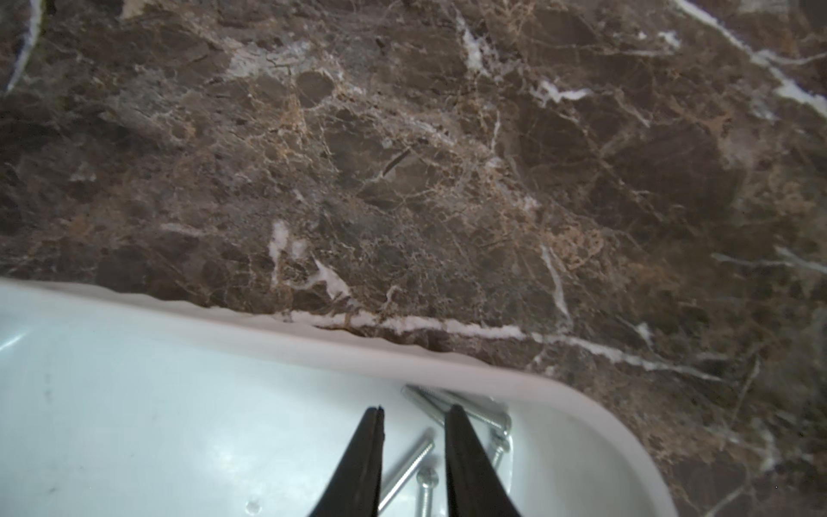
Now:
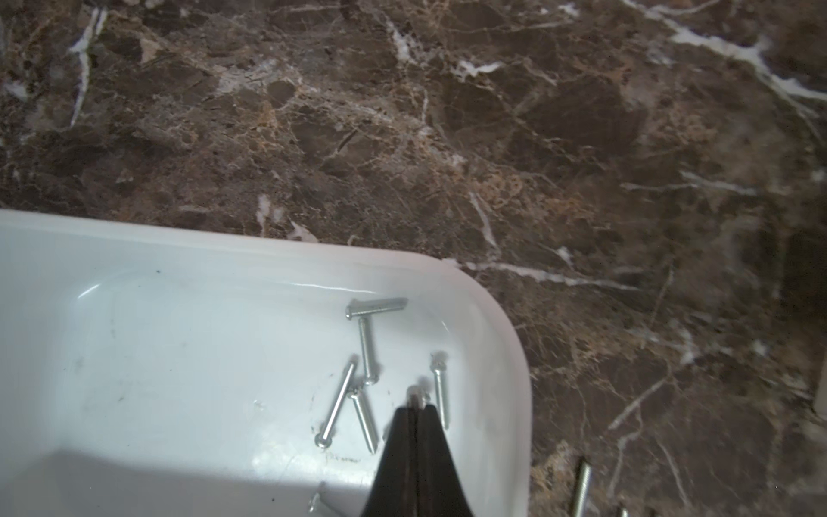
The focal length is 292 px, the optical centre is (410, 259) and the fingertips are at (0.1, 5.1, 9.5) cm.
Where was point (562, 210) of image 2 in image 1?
[646, 278]
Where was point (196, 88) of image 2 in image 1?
[197, 65]
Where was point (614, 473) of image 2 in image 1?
out of view
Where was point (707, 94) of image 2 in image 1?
[808, 161]
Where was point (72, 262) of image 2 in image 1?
out of view
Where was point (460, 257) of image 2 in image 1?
[524, 325]
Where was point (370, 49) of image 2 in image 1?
[433, 48]
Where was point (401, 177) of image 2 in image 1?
[460, 217]
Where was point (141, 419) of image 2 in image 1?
out of view
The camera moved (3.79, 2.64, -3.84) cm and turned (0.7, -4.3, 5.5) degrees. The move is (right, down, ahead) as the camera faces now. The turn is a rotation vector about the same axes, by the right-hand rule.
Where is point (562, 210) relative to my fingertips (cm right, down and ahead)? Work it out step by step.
In image 1: (646, 278)
Lens distortion: small
Without the rotation = (646, 278) rotated by (-0.7, 4.3, -5.5) degrees = (686, 258)
Shift in x = 686 - 562 = 124 px
Pixels from centre = 686 - 410 = 276 px
Depth = (focal length * move right - pixels from centre * move ahead) / shift = (292 * 3.79 - 276 * (-3.84)) / 124 = (1106.68 - (-1059.84)) / 124 = 2166.52 / 124 = 17.5 cm
Right of the camera ~ 9.2 cm
Down from the camera ~ -2.7 cm
From the fingertips = (right, down, depth) - fingertips = (9.2, -2.7, 17.5) - (0.1, 5.1, 9.5) = (9.1, -7.8, 8.0) cm
Between the fingers? no
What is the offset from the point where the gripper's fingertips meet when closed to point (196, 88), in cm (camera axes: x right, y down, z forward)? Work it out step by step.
In image 1: (197, 65)
Lens distortion: small, but non-square pixels can throw off triangulation
Estimated depth ~ 17.7 cm
Right of the camera ~ -13.0 cm
Down from the camera ~ -9.7 cm
From the fingertips = (right, down, depth) - fingertips = (-13.0, -9.7, 17.7) - (0.1, 5.1, 9.5) = (-13.1, -14.8, 8.2) cm
Between the fingers? no
